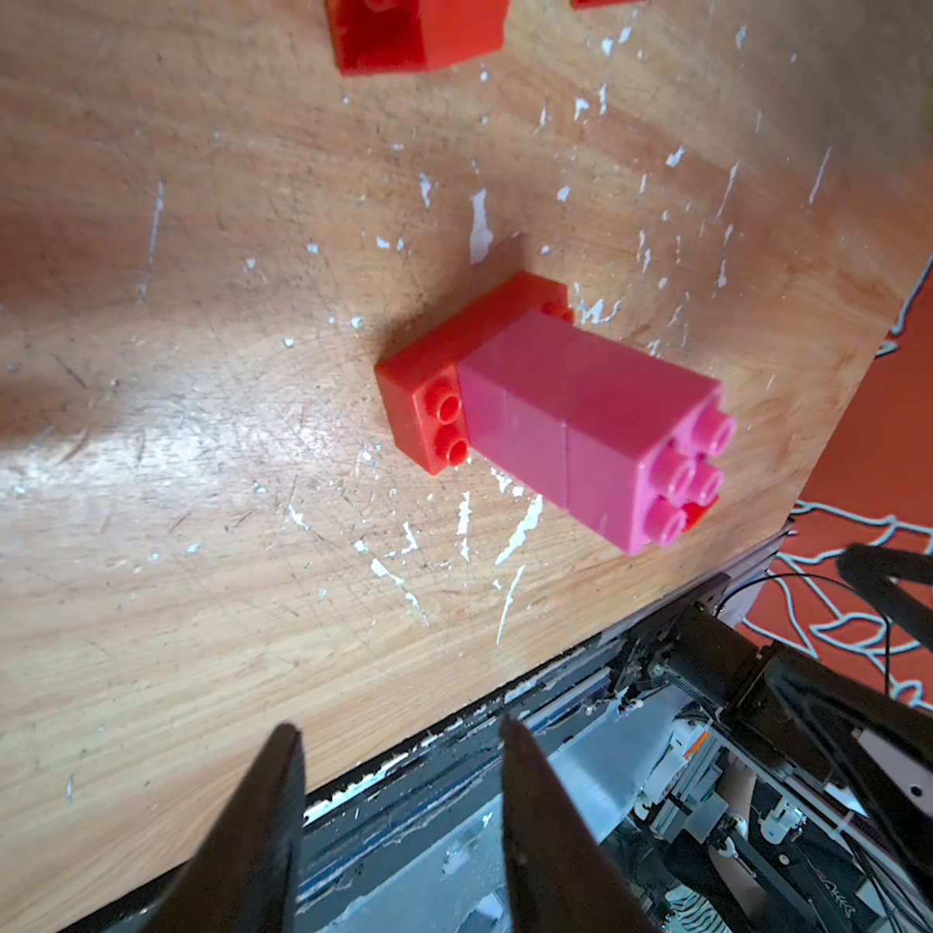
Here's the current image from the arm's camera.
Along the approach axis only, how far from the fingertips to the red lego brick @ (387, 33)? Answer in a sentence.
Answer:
Along the tool axis, the red lego brick @ (387, 33) sits beyond the tool tip by 6.0 cm.
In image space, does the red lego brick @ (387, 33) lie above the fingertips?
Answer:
Yes.
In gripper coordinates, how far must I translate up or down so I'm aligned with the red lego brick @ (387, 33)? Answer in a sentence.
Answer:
In the tool frame, the vertical correction needed to align with the red lego brick @ (387, 33) is 11.0 cm up.
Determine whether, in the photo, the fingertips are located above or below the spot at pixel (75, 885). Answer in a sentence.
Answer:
The fingertips appear above the spot at pixel (75, 885) in the photo.
